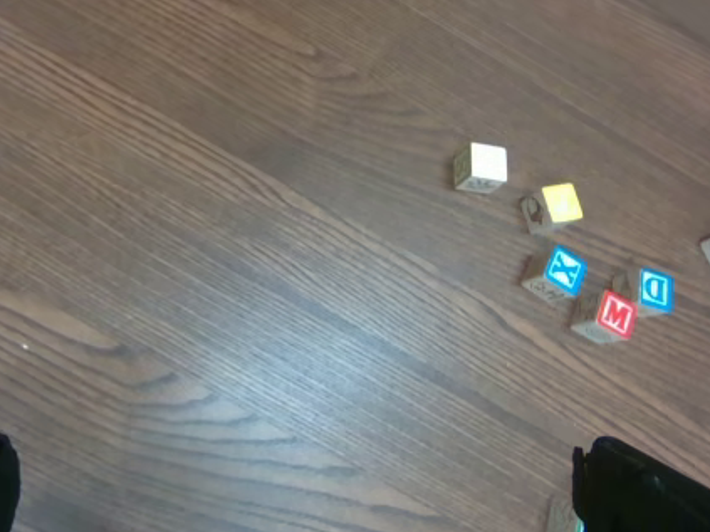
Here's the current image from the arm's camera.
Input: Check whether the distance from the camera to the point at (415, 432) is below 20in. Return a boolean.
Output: true
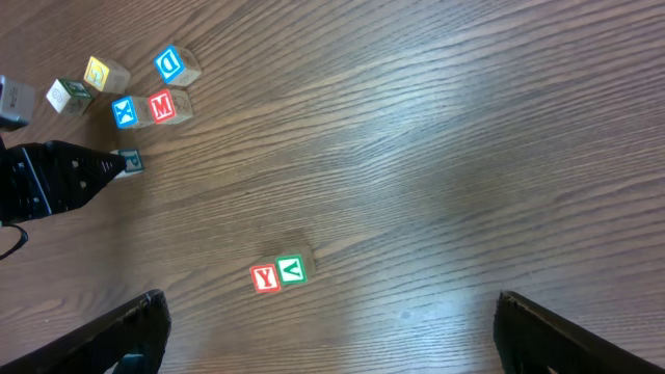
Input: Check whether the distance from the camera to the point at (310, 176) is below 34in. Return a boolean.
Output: true
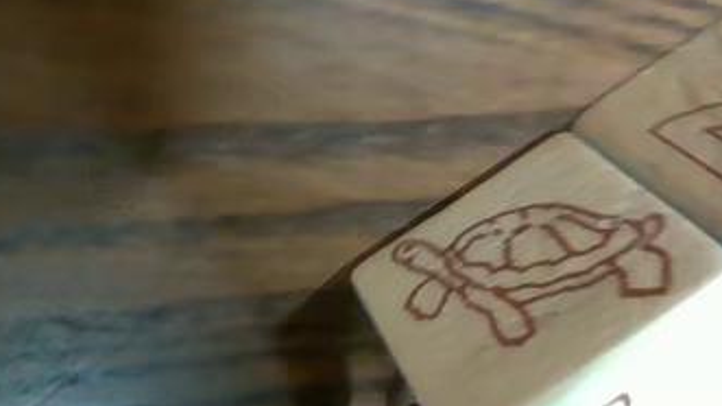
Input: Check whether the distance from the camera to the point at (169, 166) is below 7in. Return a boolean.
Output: true
